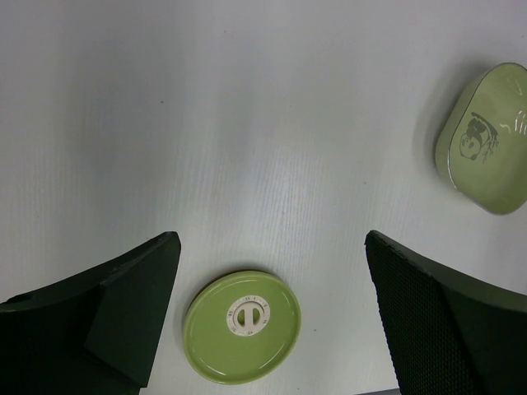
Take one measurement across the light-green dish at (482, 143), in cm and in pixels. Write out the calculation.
Real span: about 14.3 cm
Opposite edges: (481, 76), (481, 206)
Span in the image = 206 - 76 = 130 px
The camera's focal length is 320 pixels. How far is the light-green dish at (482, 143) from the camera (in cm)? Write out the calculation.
Depth = focal length * real span / span in the image = 320 * 14.3 / 130 = 35.2 cm
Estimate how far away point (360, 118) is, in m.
0.314
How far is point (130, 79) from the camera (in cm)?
24.7
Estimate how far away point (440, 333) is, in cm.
8.3
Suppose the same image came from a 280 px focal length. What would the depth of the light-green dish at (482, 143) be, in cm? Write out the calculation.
Depth = focal length * real span / span in the image = 280 * 14.3 / 130 = 30.8 cm
